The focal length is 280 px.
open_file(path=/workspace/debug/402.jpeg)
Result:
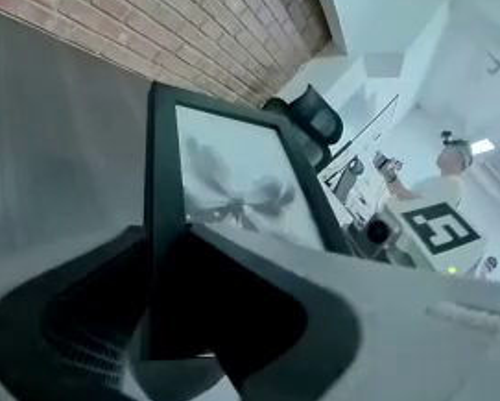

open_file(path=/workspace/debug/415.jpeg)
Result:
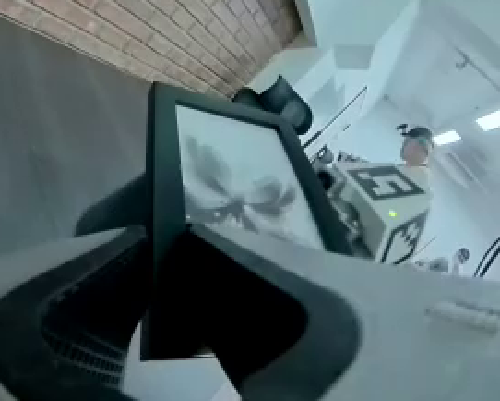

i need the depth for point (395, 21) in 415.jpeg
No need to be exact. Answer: 52 inches
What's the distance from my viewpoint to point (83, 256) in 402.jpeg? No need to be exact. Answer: 3 inches
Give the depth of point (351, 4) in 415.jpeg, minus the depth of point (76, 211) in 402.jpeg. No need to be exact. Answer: 34 inches
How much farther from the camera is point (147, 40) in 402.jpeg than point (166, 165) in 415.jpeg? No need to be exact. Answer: 22 inches
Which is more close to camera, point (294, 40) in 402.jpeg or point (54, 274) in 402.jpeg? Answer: point (54, 274) in 402.jpeg
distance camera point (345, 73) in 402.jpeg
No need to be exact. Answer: 58 inches
